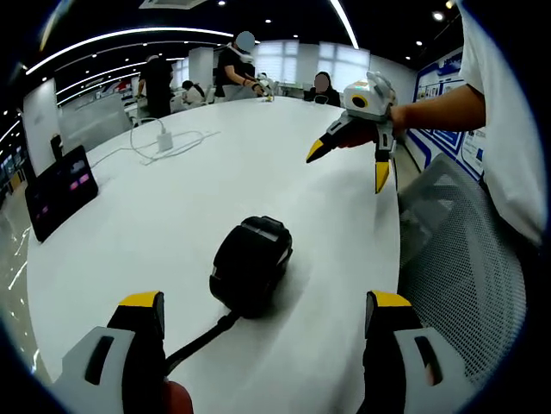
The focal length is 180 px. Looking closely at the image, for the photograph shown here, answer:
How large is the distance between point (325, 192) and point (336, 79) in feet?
18.585

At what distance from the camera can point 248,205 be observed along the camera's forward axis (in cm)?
29.7

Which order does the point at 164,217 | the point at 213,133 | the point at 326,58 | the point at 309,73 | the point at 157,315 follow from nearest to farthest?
the point at 157,315
the point at 164,217
the point at 213,133
the point at 326,58
the point at 309,73

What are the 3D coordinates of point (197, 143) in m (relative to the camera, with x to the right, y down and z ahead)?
(-0.227, -0.204, 0.506)

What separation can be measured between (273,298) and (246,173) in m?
0.263

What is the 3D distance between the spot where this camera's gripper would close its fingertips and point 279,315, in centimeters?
7.2

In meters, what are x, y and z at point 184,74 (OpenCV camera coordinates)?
(-2.886, -4.499, 4.339)

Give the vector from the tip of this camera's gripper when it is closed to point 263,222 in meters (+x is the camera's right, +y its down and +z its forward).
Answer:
(-0.010, -0.048, 0.033)

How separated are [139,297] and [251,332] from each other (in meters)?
0.115

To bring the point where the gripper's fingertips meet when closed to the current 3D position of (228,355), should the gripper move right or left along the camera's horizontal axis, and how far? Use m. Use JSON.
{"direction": "left", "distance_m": 0.044}

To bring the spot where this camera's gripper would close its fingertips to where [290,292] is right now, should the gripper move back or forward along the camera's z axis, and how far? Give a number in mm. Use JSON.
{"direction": "forward", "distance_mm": 71}

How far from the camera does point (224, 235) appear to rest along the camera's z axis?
9.68 inches

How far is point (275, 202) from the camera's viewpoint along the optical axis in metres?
0.307

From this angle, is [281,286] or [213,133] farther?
[213,133]

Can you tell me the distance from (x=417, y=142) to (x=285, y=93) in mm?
4004

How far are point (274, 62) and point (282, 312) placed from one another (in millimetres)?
6547

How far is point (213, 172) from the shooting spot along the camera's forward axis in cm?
37.1

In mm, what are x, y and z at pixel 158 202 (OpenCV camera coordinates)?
(-205, -14, 288)

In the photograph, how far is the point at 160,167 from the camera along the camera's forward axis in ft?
1.264

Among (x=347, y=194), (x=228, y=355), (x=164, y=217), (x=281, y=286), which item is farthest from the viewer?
(x=347, y=194)

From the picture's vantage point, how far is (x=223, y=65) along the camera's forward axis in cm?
114.1

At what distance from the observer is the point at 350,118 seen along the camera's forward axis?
0.278 m

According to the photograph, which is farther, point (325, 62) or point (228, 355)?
point (325, 62)

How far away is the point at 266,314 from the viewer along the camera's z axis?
16.6 cm

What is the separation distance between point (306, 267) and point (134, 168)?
480mm

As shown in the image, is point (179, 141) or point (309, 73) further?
point (309, 73)

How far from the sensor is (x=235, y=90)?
1314 millimetres
